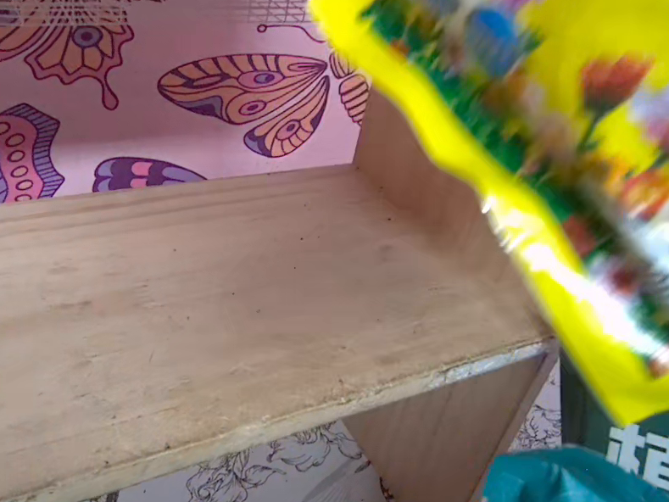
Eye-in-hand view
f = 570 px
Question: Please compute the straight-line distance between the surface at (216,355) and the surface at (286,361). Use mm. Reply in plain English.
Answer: About 34 mm apart.

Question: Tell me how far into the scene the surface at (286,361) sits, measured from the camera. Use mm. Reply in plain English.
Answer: Approximately 280 mm.

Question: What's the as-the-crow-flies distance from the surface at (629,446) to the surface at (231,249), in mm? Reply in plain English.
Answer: About 213 mm apart.

